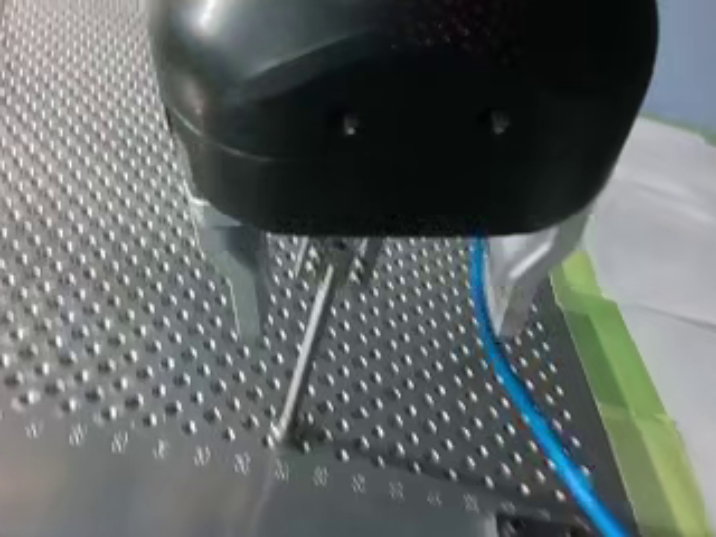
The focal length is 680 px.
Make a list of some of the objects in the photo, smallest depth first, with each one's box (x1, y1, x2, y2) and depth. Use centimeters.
- silver metal rod: [271, 264, 338, 443], 30.4 cm
- green tape: [553, 253, 712, 535], 39.0 cm

